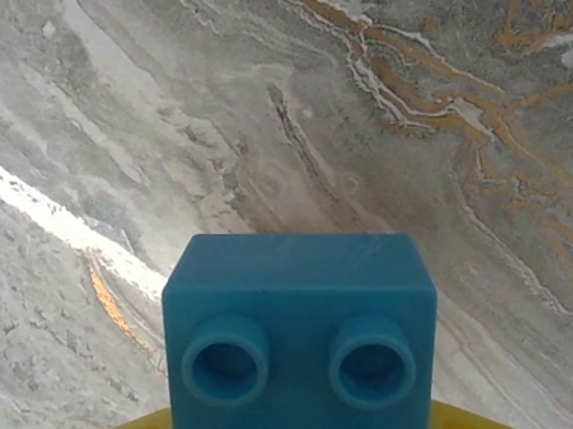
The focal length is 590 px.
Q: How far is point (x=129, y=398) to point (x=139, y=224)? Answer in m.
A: 0.044 m.
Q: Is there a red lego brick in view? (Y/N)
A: N.
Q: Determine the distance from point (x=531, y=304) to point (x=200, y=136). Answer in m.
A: 0.079 m.
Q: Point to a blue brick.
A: (x=301, y=379)
